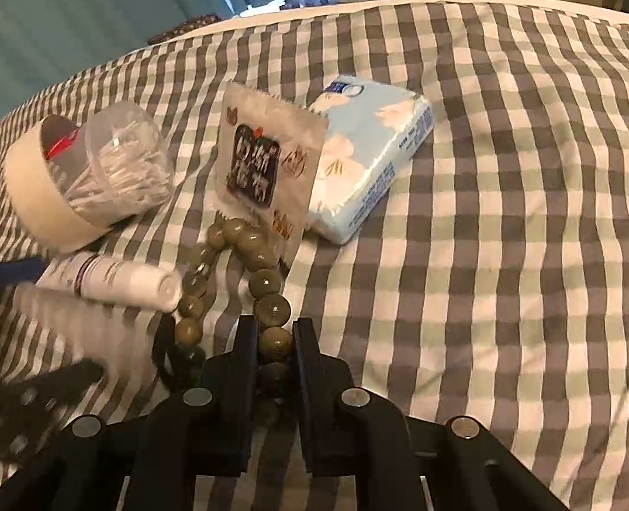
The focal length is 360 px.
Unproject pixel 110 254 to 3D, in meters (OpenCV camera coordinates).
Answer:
(-0.114, 0.001, 0.179)

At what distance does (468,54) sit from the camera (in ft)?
0.477

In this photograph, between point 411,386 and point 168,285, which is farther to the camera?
point 168,285

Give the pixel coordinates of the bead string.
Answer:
[252,251]

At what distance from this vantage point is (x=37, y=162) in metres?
0.133

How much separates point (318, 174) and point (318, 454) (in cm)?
10.1

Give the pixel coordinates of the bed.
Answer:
[567,193]

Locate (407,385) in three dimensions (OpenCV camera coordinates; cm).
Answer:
(3.1, 4.3, 11.2)

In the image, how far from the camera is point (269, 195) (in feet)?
0.453

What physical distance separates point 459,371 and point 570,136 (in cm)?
10.7

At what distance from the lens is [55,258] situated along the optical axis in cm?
18.9

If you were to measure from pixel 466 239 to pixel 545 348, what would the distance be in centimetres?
5.0

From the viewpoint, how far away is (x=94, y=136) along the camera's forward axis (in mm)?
151

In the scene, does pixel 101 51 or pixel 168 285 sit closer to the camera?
pixel 168 285

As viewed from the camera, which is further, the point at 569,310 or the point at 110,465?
the point at 569,310

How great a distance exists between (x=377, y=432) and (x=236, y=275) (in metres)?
0.098

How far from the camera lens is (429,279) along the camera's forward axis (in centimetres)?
12.6

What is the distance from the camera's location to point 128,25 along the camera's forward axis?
102.1 centimetres

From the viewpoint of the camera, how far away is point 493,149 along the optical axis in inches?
5.27
